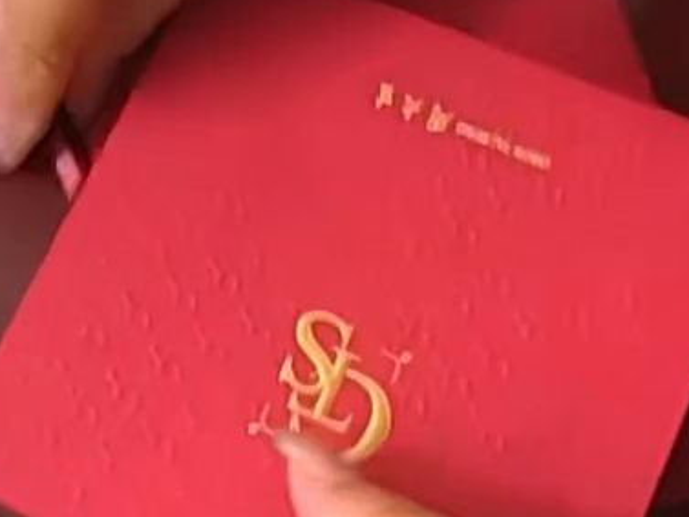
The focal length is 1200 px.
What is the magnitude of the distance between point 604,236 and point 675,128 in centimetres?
3.0

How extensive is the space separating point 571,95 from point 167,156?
0.093 meters

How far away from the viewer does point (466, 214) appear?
27.0cm

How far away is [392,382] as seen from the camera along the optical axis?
26.0cm

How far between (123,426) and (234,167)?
6.4 cm

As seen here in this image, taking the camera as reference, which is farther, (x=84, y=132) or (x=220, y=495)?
(x=84, y=132)

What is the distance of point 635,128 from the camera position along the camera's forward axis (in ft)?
0.898

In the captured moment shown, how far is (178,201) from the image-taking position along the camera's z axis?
0.269 metres

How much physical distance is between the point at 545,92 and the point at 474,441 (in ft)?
0.265

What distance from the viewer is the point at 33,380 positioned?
0.251m

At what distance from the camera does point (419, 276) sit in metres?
0.266

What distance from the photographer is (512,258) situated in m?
0.266

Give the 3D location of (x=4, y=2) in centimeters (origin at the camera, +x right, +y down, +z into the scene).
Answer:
(-7.1, -5.3, 24.4)

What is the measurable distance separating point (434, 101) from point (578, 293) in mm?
54

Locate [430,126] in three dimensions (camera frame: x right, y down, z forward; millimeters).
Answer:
(19, -30, 274)

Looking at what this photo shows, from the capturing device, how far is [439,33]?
279 mm

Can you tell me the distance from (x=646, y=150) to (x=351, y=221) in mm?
67

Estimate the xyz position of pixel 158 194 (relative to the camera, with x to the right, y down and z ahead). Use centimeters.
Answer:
(-4.2, -1.4, 26.8)

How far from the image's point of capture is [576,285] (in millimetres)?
264

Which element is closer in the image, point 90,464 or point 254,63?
point 90,464

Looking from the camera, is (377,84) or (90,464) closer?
(90,464)
